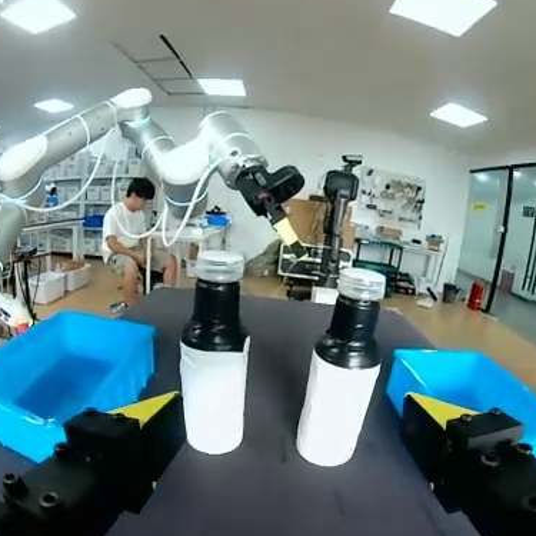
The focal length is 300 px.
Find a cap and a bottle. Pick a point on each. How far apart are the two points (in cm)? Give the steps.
Cap: pixel (359, 283), depth ≈ 23.8 cm
Bottle: pixel (346, 352), depth ≈ 24.7 cm
Difference across the image ≈ 5.7 cm
Depth difference = 24.7 − 23.8 = 0.9 cm
Distance = √(difference across the image² + depth difference²) = √(5.7² + 0.9²) = 5.8 cm
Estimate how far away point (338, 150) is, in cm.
417.0
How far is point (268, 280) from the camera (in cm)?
398.1
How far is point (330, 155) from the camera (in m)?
4.18
